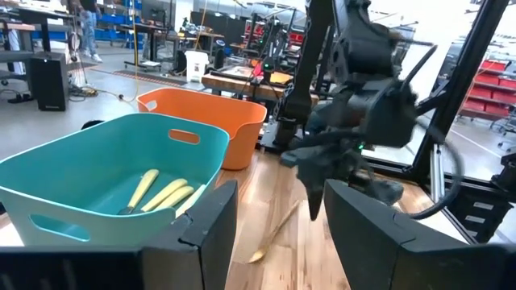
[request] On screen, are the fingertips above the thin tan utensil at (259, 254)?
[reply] Yes.
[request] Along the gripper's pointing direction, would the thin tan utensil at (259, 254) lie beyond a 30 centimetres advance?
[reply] No.
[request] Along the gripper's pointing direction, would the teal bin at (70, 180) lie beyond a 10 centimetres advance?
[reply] Yes.
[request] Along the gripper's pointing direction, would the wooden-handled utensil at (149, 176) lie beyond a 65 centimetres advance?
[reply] No.
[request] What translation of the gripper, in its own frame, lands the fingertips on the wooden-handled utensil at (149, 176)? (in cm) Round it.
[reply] Move 21 centimetres to the left, 16 centimetres down and 33 centimetres forward.
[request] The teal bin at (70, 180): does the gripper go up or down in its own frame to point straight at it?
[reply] In the gripper's own frame, the vertical direction toward the teal bin at (70, 180) is down.
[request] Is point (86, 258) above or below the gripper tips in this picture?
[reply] Point (86, 258) appears below the gripper tips in the picture.
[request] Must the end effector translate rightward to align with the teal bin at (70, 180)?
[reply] No.
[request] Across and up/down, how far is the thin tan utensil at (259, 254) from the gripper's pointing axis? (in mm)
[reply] To line the gripper up with the thin tan utensil at (259, 254) in its own frame, it should move 12 millimetres to the left and 214 millimetres down.
